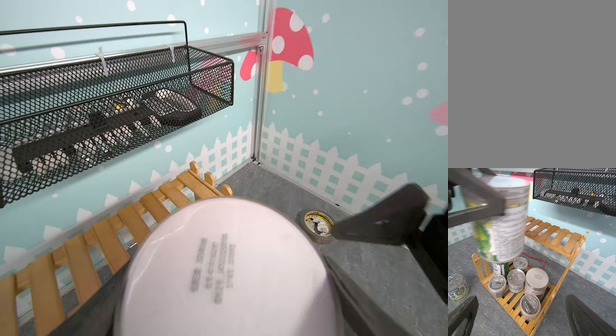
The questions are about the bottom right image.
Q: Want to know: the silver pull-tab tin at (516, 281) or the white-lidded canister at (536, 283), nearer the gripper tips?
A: The white-lidded canister.
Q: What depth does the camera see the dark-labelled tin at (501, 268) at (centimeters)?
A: 39.1cm.
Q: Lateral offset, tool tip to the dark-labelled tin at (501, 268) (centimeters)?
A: 8.6cm left.
